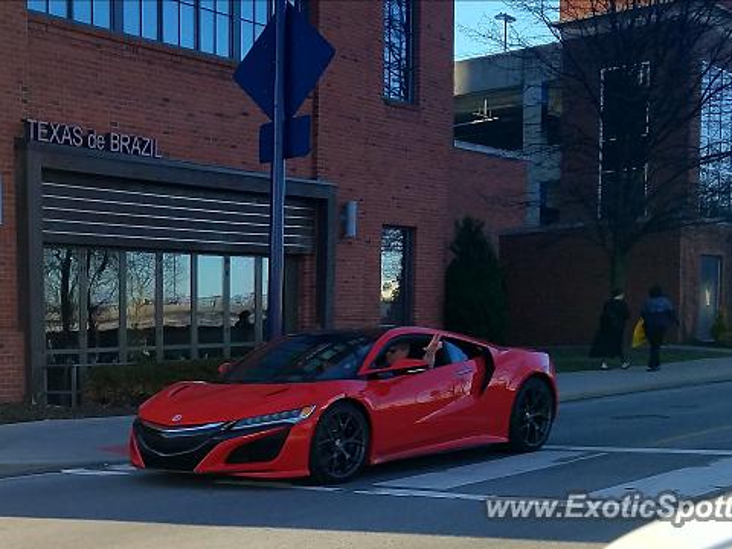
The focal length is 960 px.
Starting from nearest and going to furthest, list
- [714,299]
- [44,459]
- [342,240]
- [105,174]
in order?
[44,459], [105,174], [342,240], [714,299]

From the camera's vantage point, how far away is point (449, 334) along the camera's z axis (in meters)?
9.46

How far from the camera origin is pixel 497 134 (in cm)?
3966

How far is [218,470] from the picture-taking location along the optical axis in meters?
7.80

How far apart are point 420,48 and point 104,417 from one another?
1143 centimetres

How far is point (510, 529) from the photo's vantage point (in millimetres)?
6412

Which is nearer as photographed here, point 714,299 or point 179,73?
point 179,73

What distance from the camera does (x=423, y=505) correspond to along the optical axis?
719 centimetres

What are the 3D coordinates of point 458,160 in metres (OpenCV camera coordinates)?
(2.69, -3.31, 27.96)

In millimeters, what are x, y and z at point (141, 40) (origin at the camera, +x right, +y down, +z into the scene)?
(-3638, -3785, 15526)

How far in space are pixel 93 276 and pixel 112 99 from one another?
2820 mm

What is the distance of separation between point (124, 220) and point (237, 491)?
27.8ft

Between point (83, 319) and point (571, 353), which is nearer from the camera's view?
point (83, 319)

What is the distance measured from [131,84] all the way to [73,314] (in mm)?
3781

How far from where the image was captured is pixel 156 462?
26.5 feet

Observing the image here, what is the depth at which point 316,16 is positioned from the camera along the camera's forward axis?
18.2 meters

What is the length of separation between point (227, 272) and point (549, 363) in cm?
854

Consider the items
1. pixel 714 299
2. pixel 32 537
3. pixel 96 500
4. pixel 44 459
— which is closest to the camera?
pixel 32 537

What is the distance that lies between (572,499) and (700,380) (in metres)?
11.8

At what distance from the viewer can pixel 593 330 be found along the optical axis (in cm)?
2887

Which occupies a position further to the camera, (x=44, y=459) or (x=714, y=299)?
(x=714, y=299)

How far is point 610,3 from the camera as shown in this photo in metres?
21.2

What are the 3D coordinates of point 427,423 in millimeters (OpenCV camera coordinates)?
(559, 1345, 8688)
